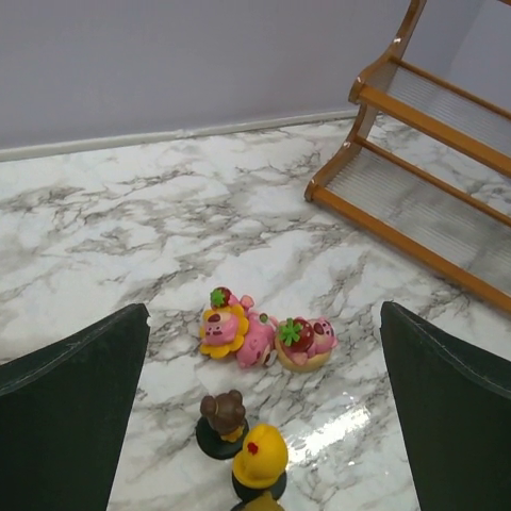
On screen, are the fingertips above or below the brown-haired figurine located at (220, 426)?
The fingertips appear above the brown-haired figurine located at (220, 426) in the picture.
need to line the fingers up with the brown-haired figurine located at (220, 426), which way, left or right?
Left, judging by the image.
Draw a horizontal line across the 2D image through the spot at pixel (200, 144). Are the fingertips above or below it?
In the 2D image, the fingertips are below the spot at pixel (200, 144).
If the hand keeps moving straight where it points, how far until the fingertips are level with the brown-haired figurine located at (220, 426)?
2.9 cm in the pointing direction.
